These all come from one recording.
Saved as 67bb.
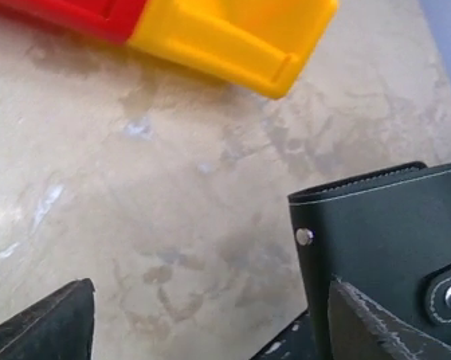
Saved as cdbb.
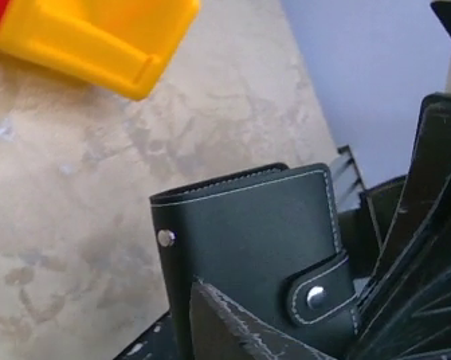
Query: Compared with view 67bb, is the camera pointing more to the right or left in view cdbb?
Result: Right
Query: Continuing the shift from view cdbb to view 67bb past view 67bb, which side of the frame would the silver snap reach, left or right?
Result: Right
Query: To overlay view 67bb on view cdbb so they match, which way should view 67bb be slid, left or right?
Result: Left
